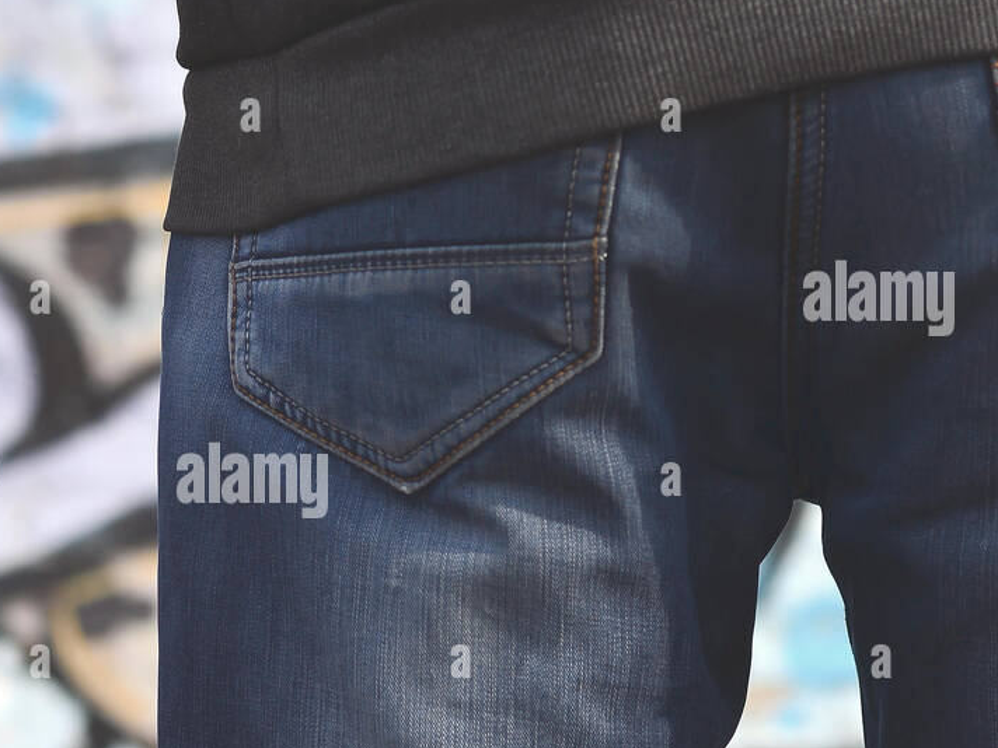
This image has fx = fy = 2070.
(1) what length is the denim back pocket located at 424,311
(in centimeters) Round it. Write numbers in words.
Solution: Thirteen centimetres.
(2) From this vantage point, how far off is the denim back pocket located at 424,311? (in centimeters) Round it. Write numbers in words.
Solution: Sixty-nine centimetres.
